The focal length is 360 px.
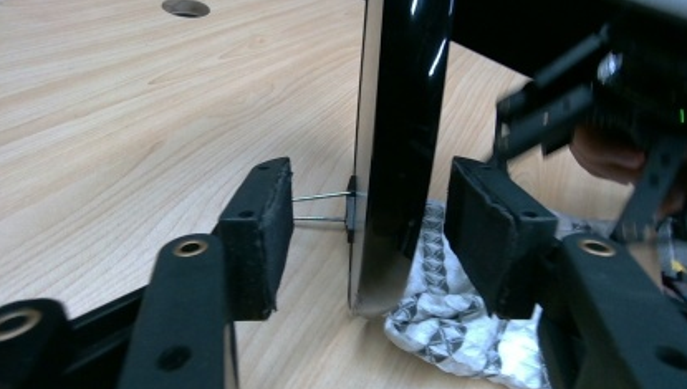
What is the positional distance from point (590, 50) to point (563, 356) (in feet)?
0.566

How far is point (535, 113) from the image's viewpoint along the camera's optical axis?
18.7 cm

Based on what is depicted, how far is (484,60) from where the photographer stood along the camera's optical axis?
1.578ft

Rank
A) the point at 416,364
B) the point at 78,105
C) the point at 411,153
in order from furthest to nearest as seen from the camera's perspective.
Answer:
the point at 78,105
the point at 416,364
the point at 411,153

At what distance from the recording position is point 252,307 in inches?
3.21

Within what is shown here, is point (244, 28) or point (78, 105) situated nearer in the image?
point (78, 105)

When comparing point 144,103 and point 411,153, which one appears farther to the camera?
point 144,103

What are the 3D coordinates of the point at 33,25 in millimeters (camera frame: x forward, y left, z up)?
(311, 268, 146)

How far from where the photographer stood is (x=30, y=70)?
273 mm

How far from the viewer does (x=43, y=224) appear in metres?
0.194

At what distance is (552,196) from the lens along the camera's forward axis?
31.1 centimetres

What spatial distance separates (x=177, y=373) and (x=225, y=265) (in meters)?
0.024

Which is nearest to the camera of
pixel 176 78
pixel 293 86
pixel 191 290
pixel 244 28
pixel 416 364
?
pixel 191 290

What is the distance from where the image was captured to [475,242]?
0.291ft

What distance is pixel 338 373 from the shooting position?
0.175 m

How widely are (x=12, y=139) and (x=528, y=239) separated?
0.961ft

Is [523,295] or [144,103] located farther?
[144,103]

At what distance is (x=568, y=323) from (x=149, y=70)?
342 mm

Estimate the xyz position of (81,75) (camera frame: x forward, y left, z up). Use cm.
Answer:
(28.2, 20.6, 9.4)

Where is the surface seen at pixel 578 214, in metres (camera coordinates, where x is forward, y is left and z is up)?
(0.303, -0.200, -0.017)

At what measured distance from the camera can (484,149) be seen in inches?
13.25

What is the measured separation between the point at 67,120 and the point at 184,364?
0.889ft

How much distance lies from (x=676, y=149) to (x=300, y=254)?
183 millimetres
